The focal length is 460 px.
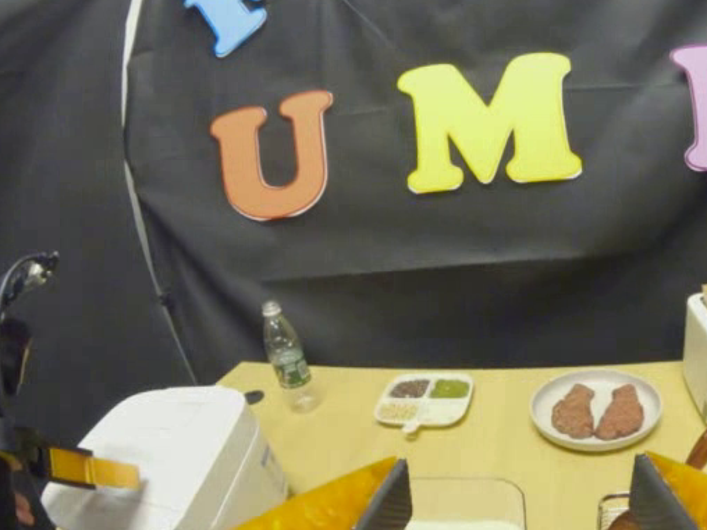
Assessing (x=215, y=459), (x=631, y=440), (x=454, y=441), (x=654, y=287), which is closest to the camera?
(x=215, y=459)

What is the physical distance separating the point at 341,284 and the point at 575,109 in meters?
0.669

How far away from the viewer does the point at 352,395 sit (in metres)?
0.847

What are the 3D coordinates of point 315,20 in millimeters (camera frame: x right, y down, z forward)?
(-146, -639, 911)

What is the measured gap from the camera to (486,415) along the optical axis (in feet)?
2.179

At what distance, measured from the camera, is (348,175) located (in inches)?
38.58

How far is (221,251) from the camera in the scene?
3.603ft

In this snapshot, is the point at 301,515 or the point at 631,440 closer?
the point at 301,515

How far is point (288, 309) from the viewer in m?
1.099

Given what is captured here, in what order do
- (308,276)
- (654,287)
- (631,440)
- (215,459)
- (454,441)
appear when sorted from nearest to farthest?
1. (215,459)
2. (631,440)
3. (454,441)
4. (654,287)
5. (308,276)

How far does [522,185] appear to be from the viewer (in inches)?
33.77

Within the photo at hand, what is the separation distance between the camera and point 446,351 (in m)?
0.983

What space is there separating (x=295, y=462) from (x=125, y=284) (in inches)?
28.21

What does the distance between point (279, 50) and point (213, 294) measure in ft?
2.284

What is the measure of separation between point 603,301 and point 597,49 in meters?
0.621

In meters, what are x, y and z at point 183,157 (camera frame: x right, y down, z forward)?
(-0.460, -0.304, 1.070)

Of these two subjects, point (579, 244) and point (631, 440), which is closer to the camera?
point (631, 440)

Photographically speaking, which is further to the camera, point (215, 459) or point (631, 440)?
point (631, 440)

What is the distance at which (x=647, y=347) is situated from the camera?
2.618 ft

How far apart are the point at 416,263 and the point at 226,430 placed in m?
0.626

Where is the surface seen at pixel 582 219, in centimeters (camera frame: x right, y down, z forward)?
(45.4, -11.2, 81.5)

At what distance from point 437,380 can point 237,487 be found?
48.5cm

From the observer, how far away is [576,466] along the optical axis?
0.480 m
